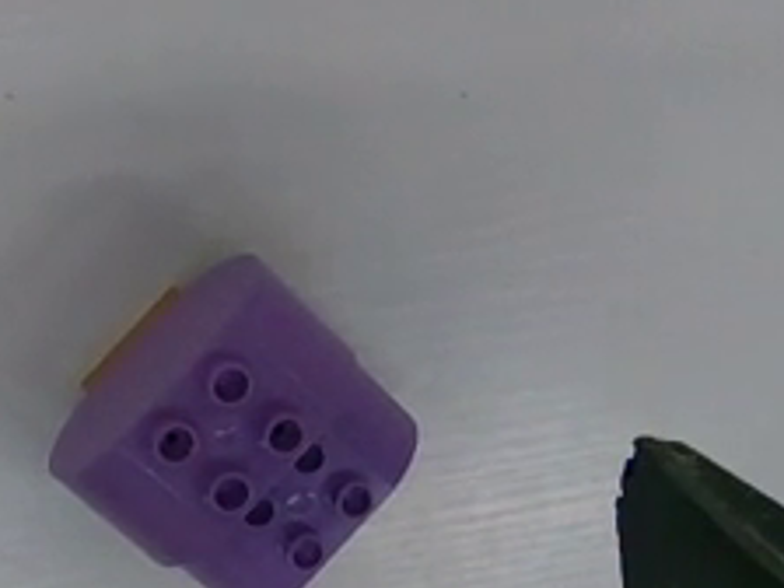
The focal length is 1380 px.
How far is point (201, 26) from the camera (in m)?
0.307
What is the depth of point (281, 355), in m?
0.280
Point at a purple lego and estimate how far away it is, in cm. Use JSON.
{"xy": [225, 439], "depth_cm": 27.7}
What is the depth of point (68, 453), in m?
0.287
